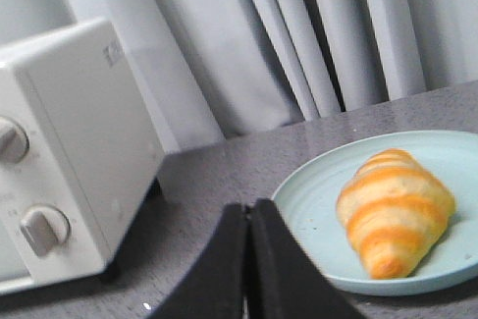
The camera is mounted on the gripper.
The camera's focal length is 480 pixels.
For a two-finger grasp, how wide is the bread? Give it in mm.
about 73 mm
From this vantage point, how far off is the bread? Give it in mm.
about 324 mm
